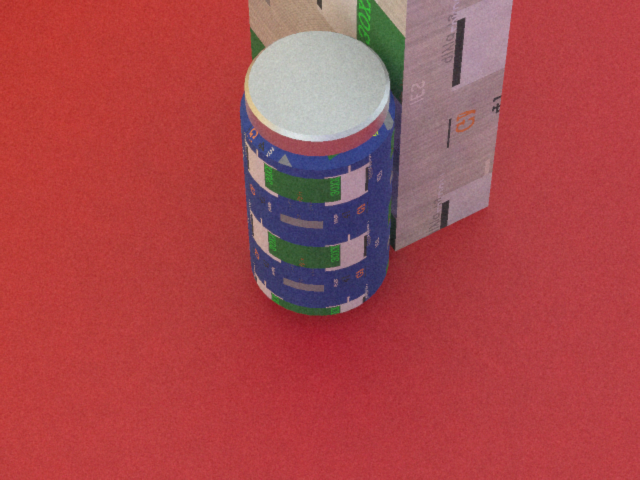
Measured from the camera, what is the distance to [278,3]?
3.077 feet

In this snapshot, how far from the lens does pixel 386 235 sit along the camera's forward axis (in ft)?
2.93

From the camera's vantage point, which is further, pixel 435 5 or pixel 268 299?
pixel 268 299

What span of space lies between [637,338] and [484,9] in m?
0.21

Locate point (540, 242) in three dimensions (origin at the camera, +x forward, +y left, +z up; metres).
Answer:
(0.945, -0.122, -0.001)

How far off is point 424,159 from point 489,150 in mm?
46

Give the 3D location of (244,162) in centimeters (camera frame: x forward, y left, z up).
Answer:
(84.9, 3.8, 3.9)

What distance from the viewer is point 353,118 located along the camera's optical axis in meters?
0.80

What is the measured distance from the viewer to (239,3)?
1.05 metres

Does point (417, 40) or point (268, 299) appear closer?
point (417, 40)

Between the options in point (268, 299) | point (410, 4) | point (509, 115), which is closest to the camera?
point (410, 4)

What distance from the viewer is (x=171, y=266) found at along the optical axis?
0.94m

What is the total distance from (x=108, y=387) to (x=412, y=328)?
6.46 inches

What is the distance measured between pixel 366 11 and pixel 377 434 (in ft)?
0.71

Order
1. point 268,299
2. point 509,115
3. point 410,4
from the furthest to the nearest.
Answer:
point 509,115 > point 268,299 > point 410,4

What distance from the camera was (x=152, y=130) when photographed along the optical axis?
0.99 metres

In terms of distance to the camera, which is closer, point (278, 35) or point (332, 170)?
point (332, 170)

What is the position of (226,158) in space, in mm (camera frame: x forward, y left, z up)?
(981, 54, 47)

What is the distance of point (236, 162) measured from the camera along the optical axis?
0.98 metres

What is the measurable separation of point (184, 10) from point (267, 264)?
0.23m

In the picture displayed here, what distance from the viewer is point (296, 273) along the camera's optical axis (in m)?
0.88

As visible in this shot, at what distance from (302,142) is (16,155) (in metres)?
0.25

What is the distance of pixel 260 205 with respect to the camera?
853 millimetres
